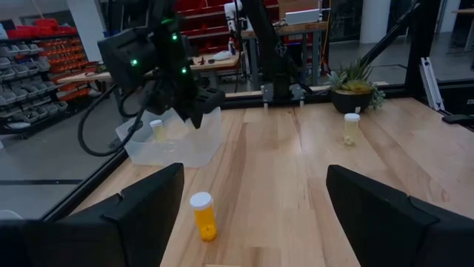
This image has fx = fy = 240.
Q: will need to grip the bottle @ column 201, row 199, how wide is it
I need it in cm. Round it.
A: 2 centimeters
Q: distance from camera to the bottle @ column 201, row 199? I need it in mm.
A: 287 millimeters
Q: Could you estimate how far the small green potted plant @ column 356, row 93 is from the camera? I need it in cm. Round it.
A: 58 centimeters
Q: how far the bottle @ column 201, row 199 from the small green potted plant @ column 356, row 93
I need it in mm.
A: 481 millimeters
